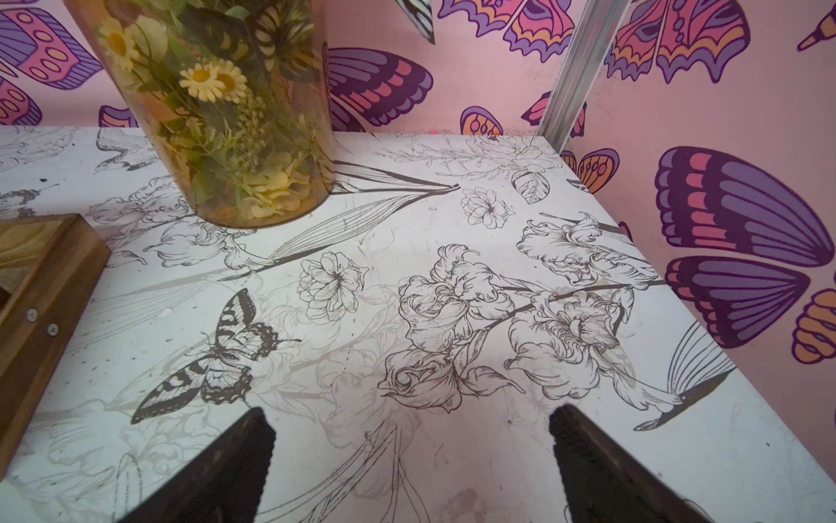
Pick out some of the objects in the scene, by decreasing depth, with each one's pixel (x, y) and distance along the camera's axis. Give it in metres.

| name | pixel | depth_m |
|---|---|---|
| amber glass vase | [231, 96] | 0.190 |
| yellow artificial flower | [234, 89] | 0.189 |
| yellow artificial flower | [201, 82] | 0.182 |
| yellow artificial flower | [116, 42] | 0.170 |

